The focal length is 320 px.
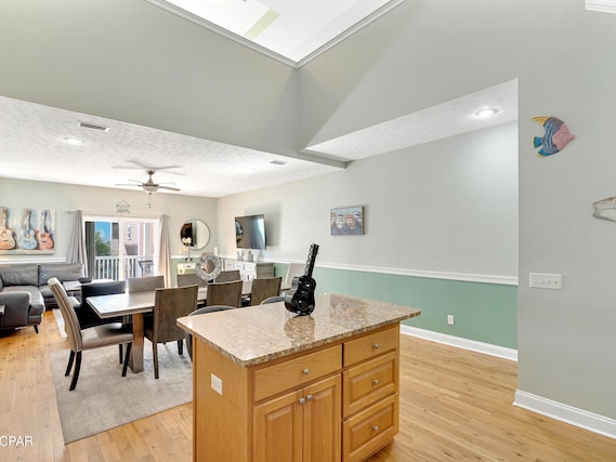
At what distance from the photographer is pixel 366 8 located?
409 cm

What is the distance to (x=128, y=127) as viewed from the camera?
3339 millimetres

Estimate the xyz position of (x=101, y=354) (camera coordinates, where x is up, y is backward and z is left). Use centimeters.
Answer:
(-146, -374, 245)

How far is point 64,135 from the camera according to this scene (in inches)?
142

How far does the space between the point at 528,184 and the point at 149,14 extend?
3927mm

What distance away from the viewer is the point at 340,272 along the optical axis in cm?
540

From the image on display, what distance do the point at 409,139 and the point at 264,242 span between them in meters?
3.89

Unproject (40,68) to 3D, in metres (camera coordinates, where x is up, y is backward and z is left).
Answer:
(1.43, -2.77, 2.35)

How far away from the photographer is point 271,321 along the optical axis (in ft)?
6.22

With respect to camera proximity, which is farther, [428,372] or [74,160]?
[74,160]

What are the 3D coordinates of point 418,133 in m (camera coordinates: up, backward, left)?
(1.19, -3.93, -1.34)

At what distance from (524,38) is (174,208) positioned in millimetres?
7647

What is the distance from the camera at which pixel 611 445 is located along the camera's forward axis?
7.09ft

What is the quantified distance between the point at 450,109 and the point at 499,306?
2212 millimetres

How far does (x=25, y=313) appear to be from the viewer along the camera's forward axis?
14.3ft

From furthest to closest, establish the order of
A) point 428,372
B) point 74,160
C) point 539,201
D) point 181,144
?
point 74,160 → point 181,144 → point 428,372 → point 539,201

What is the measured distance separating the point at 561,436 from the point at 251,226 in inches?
238

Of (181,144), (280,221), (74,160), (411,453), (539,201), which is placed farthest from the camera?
(280,221)

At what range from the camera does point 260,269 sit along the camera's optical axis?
6817 mm

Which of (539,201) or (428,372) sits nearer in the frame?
(539,201)

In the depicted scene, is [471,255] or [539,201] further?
[471,255]

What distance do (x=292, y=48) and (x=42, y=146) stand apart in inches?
147

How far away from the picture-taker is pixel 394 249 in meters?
4.62
